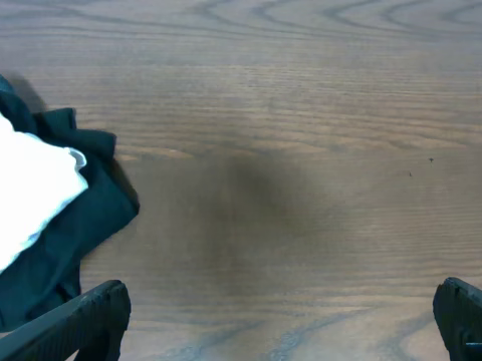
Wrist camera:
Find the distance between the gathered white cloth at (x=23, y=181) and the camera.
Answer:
The gathered white cloth at (x=23, y=181) has a depth from the camera of 25.5 cm.
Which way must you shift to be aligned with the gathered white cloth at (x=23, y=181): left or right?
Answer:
With the gripper as reference, the gathered white cloth at (x=23, y=181) sits to the left.
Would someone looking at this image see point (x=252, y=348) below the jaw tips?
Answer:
Yes.
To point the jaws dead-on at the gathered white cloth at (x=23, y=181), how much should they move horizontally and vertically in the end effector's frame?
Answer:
To center the gathered white cloth at (x=23, y=181) on the tool axis, the gripper moves 20.5 cm to the left and 4.0 cm down.
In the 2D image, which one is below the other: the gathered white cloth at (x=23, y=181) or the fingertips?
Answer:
In the 2D image, the fingertips are below the gathered white cloth at (x=23, y=181).
